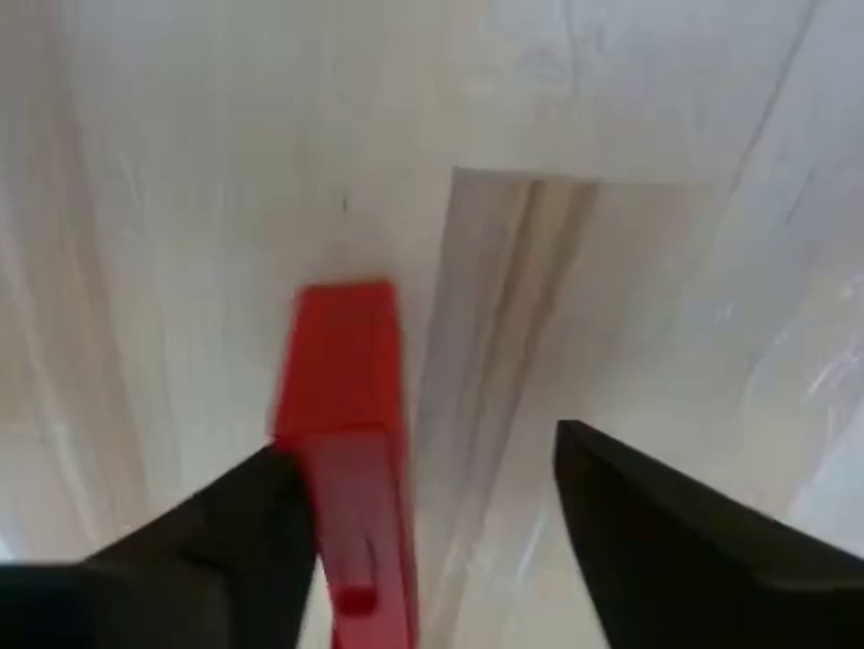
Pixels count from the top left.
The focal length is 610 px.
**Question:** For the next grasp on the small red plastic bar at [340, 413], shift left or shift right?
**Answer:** Pretty sure it's left.

